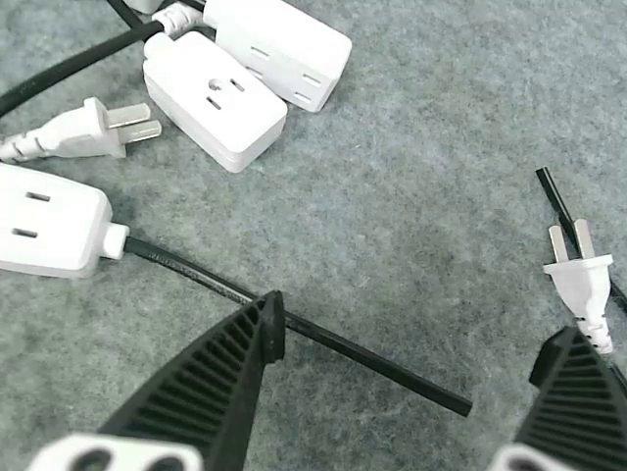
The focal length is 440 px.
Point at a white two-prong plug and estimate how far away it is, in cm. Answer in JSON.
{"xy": [582, 280], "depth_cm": 17.4}
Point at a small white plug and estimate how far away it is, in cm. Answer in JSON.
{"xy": [88, 131], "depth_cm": 14.8}
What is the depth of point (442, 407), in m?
0.164
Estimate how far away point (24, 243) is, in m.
0.133
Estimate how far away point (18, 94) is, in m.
0.140
